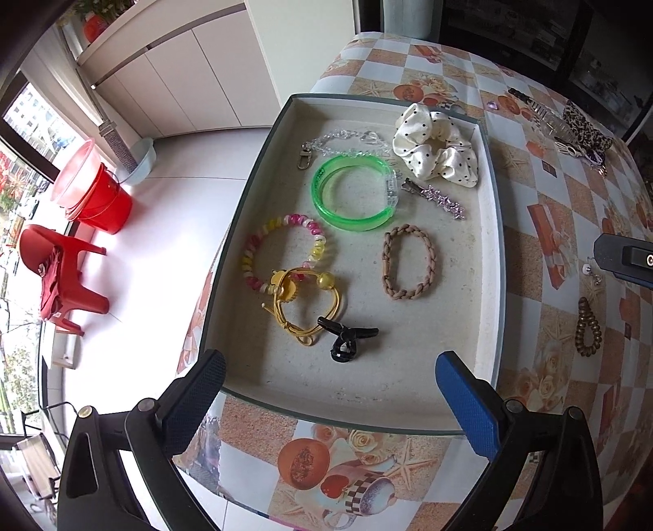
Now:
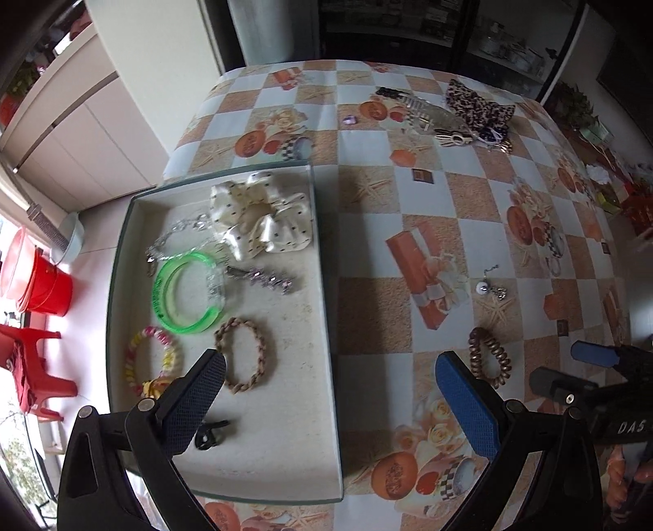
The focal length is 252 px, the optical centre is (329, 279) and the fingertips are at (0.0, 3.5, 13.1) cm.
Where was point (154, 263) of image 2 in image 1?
[310, 158]
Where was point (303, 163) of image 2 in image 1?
[473, 121]
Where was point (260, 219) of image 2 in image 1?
[441, 149]
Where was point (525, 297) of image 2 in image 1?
[609, 292]
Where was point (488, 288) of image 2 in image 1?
[590, 271]
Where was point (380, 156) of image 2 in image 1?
[519, 142]
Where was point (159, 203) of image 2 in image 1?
[320, 110]
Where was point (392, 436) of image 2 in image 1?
[516, 378]
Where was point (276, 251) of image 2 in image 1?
[452, 179]
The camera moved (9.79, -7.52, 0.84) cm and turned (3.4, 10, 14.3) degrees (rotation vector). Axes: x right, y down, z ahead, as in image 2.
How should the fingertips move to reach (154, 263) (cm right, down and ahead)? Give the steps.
Same point in image 1: (310, 158)
Lens distortion: too large to triangulate
Depth by eye ~ 22.0 cm
Right of the camera ~ -18.6 cm
Down from the camera ~ -1.6 cm
Offset = (right, down, depth) - fingertips = (-18.6, -1.6, 22.0) - (0.0, 3.5, 13.1) = (-18.6, -5.1, 8.9) cm
Would closing now pinch that exact spot? no
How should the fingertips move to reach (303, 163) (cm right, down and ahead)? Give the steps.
Same point in image 1: (473, 121)
Lens distortion: too large to triangulate
Depth by eye ~ 22.1 cm
Right of the camera ~ -2.5 cm
Down from the camera ~ -11.0 cm
Offset = (right, down, depth) - fingertips = (-2.5, -11.0, 22.1) - (0.0, 3.5, 13.1) = (-2.5, -14.5, 9.0) cm
Would closing now pinch that exact spot? no
